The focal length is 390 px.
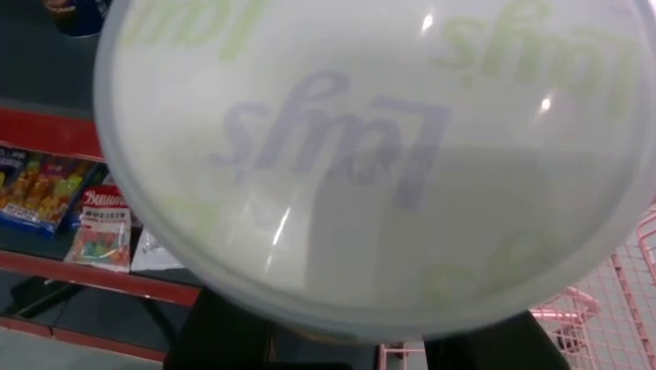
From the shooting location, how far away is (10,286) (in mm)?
1051

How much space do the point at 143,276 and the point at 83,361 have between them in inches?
23.20

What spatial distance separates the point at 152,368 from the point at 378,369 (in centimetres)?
61.9

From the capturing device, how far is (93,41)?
0.446m

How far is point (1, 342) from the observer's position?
3.530ft

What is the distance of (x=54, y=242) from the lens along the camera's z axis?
2.398 ft

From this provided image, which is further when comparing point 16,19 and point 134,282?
point 134,282

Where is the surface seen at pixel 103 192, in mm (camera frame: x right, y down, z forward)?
(-449, 15, 763)

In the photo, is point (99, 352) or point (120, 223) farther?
point (99, 352)

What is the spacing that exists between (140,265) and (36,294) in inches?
23.06

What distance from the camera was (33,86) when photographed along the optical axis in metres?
0.390

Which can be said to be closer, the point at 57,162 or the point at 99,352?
the point at 57,162

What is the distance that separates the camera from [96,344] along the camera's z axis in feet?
3.342

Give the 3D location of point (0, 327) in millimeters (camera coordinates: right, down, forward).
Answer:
(-958, 416, 1092)

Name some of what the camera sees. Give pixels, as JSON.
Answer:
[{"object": "pink cart", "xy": [634, 325]}]

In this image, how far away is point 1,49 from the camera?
432 mm

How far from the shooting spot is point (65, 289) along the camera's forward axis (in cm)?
105.4

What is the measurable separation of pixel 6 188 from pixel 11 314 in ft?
1.581
